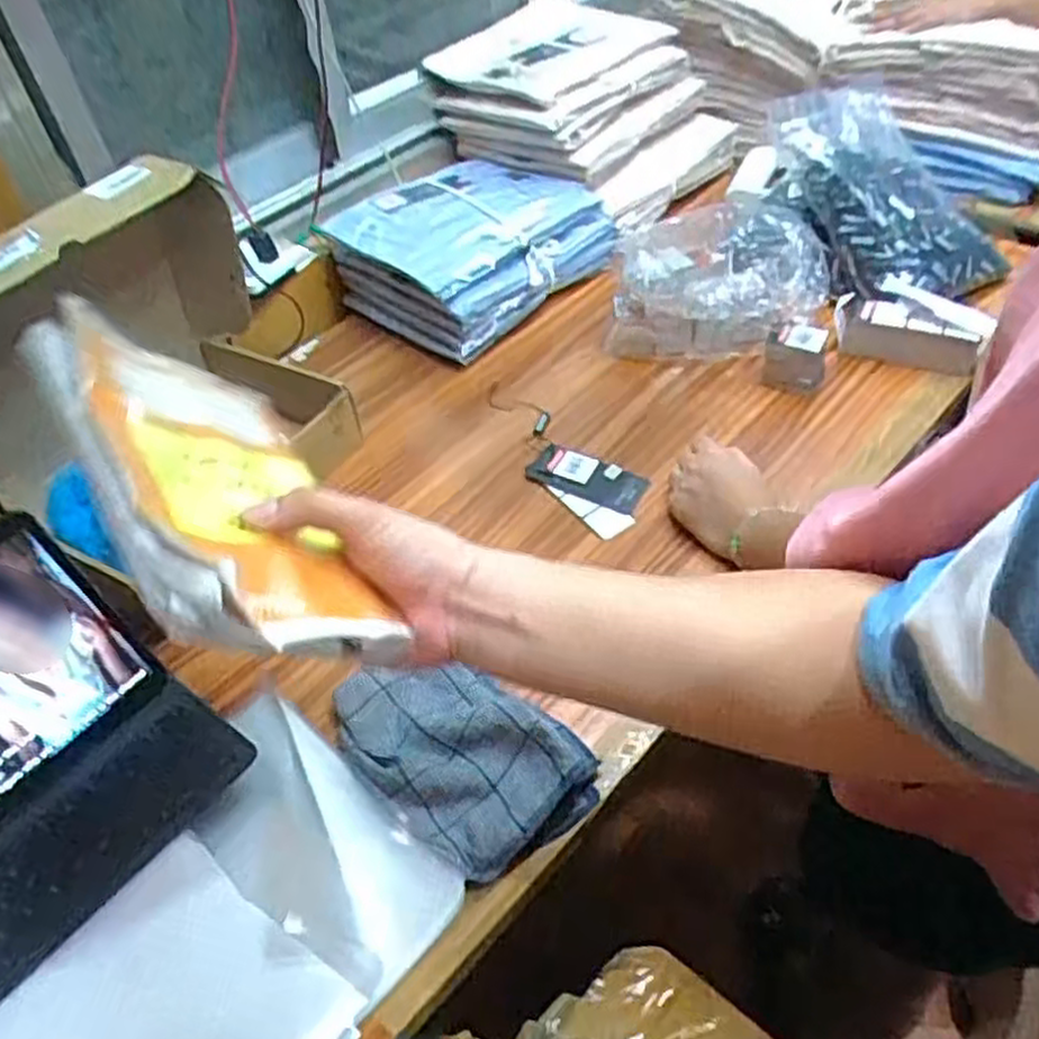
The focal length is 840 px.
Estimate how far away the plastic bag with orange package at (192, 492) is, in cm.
41.6
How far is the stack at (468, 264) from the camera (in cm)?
98.5
